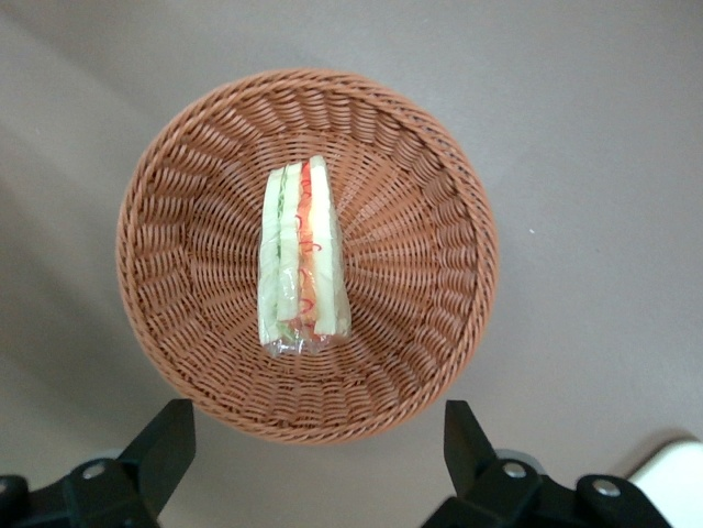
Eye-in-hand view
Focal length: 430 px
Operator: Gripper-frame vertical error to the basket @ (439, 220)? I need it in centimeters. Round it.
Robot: Up: 6 cm
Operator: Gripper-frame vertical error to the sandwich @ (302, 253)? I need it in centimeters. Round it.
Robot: Up: 4 cm
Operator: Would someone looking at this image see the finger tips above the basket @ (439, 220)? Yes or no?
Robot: No
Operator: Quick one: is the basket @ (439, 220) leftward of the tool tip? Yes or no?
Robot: No
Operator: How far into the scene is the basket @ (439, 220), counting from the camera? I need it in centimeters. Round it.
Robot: 35 cm
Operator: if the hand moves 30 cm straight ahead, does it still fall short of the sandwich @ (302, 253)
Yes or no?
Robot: No
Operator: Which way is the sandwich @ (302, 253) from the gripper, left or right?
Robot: Left
